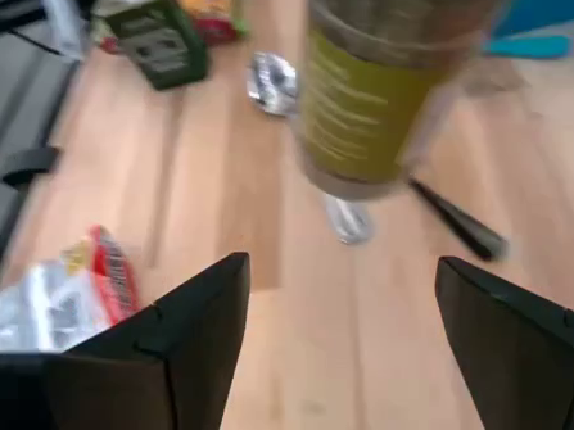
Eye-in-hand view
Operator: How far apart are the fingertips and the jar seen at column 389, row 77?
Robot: ~5.0 cm
